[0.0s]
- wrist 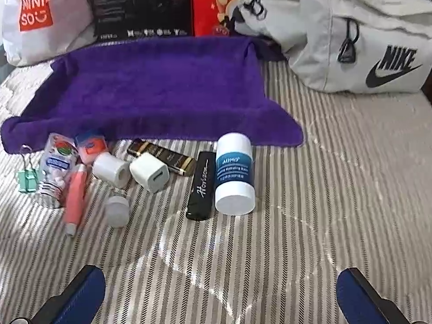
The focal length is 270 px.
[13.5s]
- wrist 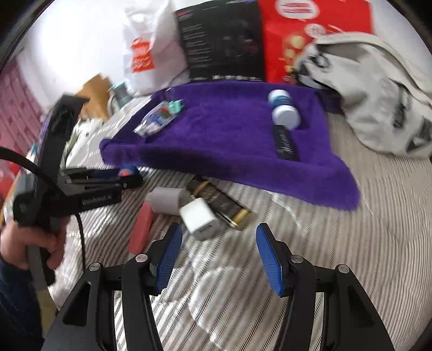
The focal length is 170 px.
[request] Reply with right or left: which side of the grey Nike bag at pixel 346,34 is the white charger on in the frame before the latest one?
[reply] left
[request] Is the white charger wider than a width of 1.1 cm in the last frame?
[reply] Yes
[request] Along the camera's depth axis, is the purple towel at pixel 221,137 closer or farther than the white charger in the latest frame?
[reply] farther
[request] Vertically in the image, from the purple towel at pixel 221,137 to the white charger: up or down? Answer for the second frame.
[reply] down
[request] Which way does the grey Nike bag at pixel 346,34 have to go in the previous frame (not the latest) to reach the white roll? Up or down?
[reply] down
